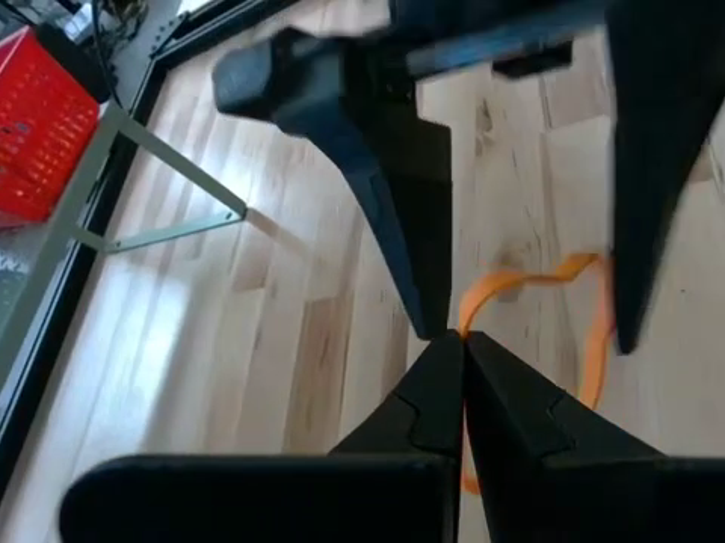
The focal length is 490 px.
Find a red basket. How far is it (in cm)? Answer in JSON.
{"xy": [12, 113], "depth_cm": 27.9}
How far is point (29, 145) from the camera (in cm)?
28.8
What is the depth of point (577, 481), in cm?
4.8
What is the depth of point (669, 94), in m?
0.093
